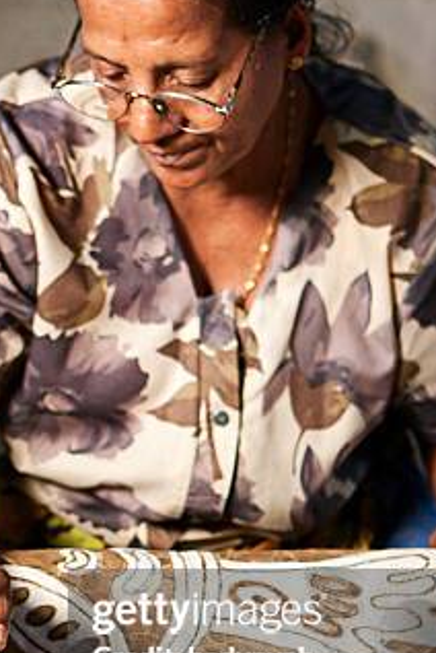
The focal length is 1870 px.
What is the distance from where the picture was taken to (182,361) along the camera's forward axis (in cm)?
190

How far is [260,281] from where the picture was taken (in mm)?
1893

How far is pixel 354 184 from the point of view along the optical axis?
191cm

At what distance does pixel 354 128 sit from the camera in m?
1.94

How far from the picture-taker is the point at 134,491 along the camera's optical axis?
196 cm

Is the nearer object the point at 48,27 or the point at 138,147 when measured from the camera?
the point at 138,147

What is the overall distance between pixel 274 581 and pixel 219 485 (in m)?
0.31

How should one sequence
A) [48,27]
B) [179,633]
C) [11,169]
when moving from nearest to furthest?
[179,633] < [11,169] < [48,27]

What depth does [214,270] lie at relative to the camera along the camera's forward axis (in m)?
1.91

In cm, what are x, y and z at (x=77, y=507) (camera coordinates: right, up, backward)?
(-15, -19, -201)

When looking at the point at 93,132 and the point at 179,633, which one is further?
the point at 93,132

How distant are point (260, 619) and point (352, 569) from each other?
116 millimetres

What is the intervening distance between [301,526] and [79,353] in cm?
31

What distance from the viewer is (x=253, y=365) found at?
1.90 metres

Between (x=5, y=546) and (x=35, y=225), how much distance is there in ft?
1.32

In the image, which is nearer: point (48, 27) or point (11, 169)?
point (11, 169)

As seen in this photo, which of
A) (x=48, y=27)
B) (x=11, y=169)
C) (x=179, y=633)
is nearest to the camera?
(x=179, y=633)

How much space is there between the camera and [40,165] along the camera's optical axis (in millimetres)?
1856

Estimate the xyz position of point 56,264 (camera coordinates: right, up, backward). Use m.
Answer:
(-0.16, 0.06, -1.85)

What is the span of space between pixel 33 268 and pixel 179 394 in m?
0.20

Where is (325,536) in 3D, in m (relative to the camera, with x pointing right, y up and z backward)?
(0.12, -0.23, -2.07)

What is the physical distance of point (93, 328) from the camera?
189 cm

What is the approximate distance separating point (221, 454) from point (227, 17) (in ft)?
1.56
